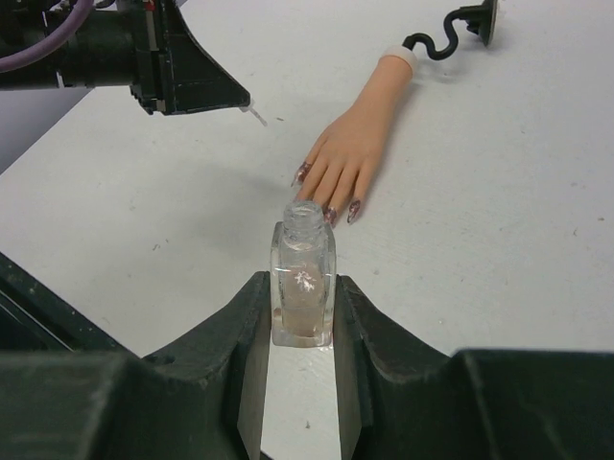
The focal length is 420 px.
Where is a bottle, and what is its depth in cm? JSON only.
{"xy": [302, 249], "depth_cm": 12.4}
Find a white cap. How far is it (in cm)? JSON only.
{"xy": [398, 52], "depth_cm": 51.2}
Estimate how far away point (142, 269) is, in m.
0.49
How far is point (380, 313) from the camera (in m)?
0.10
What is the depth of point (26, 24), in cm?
27.6
